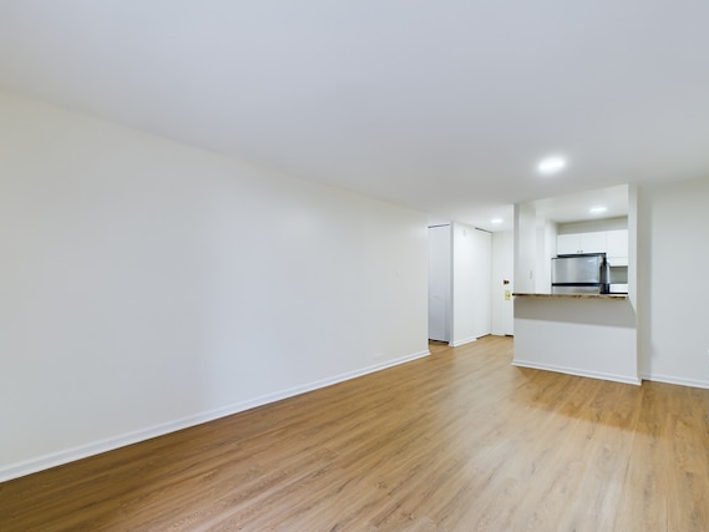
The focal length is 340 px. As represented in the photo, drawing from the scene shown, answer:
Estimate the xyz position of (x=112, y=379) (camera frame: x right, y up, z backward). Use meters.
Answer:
(-1.83, -0.86, -2.48)

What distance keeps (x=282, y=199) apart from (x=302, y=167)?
0.42 metres

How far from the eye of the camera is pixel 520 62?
1880 millimetres

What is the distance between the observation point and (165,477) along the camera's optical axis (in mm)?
2124

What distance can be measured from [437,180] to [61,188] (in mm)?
3489

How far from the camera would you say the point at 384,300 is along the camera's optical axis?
16.3ft

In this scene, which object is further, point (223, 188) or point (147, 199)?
point (223, 188)

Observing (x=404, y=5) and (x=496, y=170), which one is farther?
(x=496, y=170)

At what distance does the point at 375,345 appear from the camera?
190 inches

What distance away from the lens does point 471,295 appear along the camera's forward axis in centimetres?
714

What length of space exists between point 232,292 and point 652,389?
4903 mm

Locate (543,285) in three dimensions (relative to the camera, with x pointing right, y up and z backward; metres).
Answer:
(3.69, -0.39, -6.64)

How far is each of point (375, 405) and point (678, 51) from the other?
3.37m

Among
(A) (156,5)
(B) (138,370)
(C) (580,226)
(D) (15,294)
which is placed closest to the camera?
(A) (156,5)

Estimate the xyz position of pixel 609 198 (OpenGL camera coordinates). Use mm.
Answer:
(3638, 957, -4899)

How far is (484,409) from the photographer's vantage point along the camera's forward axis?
3329 mm

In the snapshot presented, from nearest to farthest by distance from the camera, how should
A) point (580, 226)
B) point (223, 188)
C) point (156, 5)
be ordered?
point (156, 5) → point (223, 188) → point (580, 226)

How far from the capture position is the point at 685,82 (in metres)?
2.09

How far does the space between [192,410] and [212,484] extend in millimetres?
999

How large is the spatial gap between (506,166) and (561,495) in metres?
2.84

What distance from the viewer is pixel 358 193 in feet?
14.9

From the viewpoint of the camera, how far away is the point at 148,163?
2.73m
